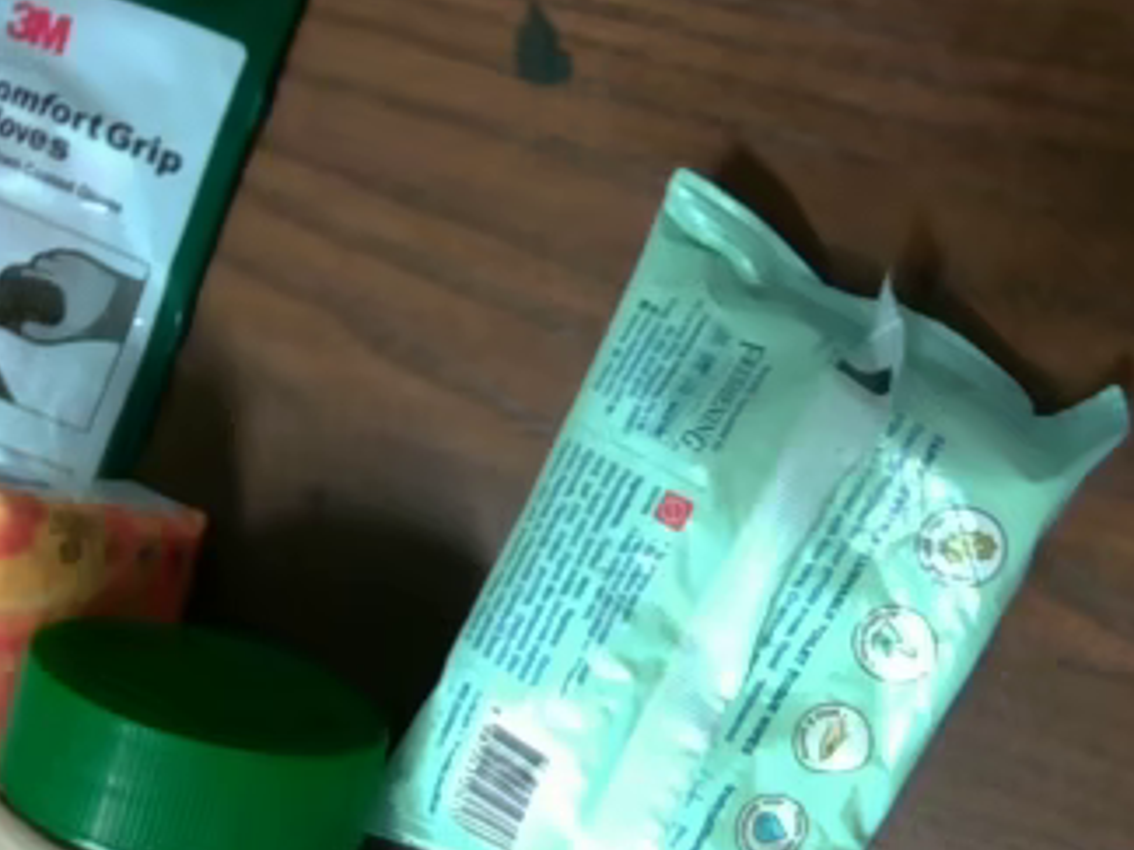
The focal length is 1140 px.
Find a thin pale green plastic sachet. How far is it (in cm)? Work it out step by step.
Position in the image: (803, 487)
Edges: (522, 521), (933, 731)
Span in the image = sqrt((933 - 522)^2 + (731 - 521)^2) = 462 px
Actual span: about 7.5 cm
Distance = focal length * actual span / span in the image = 1140 * 7.5 / 462 = 18.5 cm
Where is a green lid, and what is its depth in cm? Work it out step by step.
Position in the image: (190, 750)
Edges: (16, 704), (369, 805)
Span in the image = sqrt((369 - 16)^2 + (805 - 704)^2) = 367 px
Actual span: about 6.0 cm
Distance = focal length * actual span / span in the image = 1140 * 6.0 / 367 = 18.6 cm
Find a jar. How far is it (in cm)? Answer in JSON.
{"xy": [173, 816], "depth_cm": 17.5}
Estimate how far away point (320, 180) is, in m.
0.228
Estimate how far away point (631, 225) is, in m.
0.207
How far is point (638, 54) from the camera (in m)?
0.205
